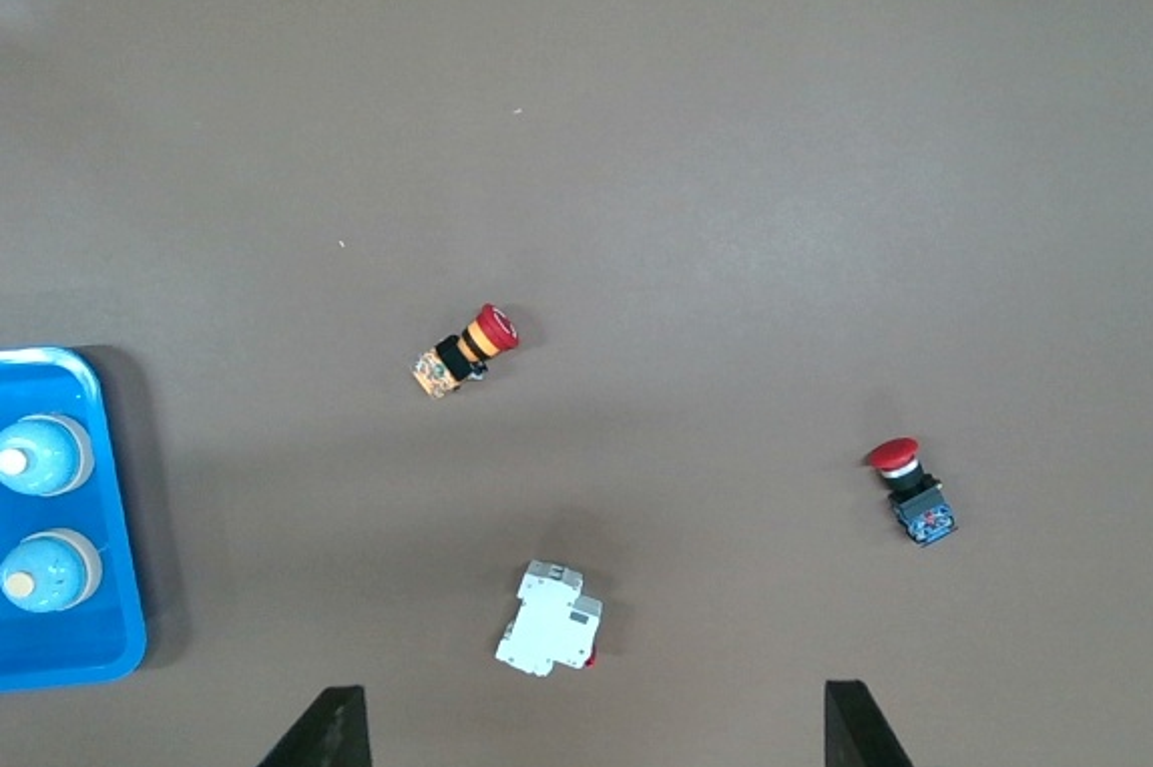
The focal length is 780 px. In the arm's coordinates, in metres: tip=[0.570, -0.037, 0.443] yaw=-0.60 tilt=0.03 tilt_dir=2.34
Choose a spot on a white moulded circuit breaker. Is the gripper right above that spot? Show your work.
White moulded circuit breaker: pixel (555, 627)
Spot straight below the gripper: (642, 428)
Error right in the picture ≈ -0.066 m
Error up in the picture ≈ -0.147 m
Picture right, in the arm's axes = (cos(yaw), sin(yaw)) = (cos(-0.60), sin(-0.60)) = (0.825, -0.565)
Picture up, in the arm's axes = (-sin(yaw), cos(yaw)) = (0.565, 0.825)
Move = error right * picture right + error up * picture up = -0.066 * (0.825, -0.565) + (-0.147) * (0.565, 0.825) = (-0.138, -0.084) m
New position = tip + move = (0.570, -0.037) + (-0.138, -0.084) = (0.432, -0.121) m
Length of the move = sqrt((-0.138)^2 + (-0.084)^2) = 0.162 m
Lined up (within 0.02 m)? 0.162 >= 0.02, so no
